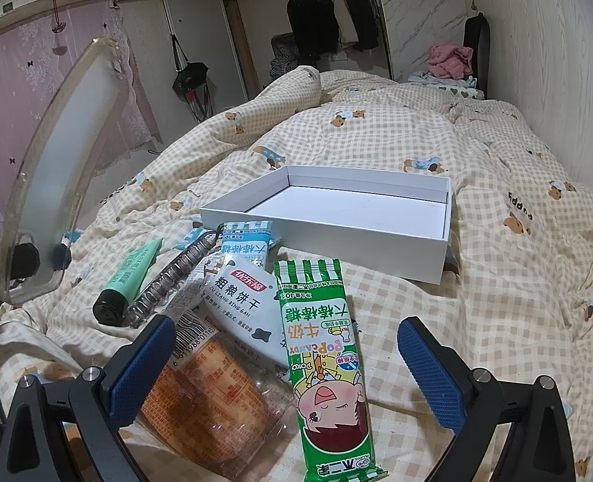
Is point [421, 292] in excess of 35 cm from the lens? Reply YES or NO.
NO
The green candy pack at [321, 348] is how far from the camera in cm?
approximately 13.2 cm
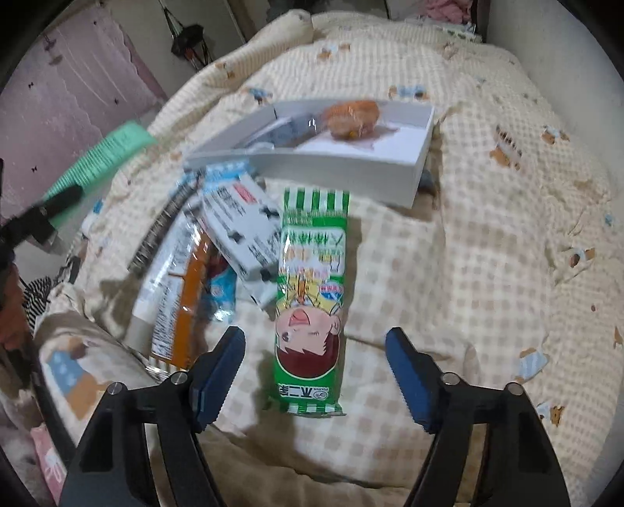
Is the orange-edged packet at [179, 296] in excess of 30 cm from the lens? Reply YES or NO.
NO
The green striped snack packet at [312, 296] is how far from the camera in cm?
approximately 12.9 cm
